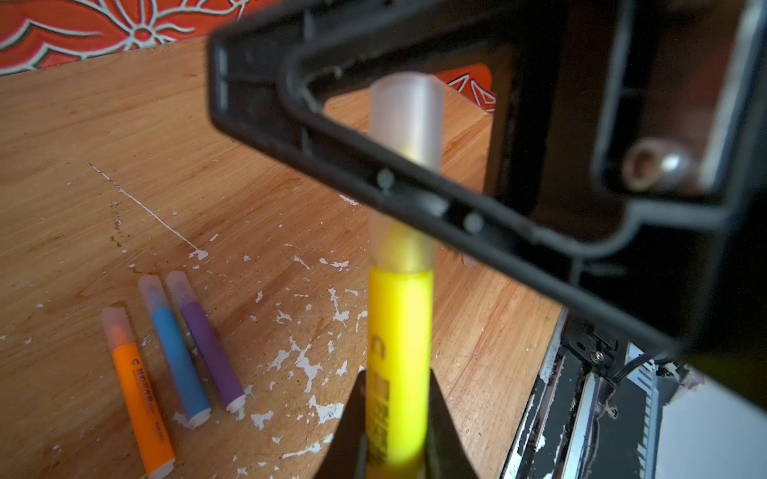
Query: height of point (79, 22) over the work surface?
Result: Approximately 2.5 cm.
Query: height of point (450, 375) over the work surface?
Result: Approximately 0.0 cm.
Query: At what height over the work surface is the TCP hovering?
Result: Approximately 18.0 cm.
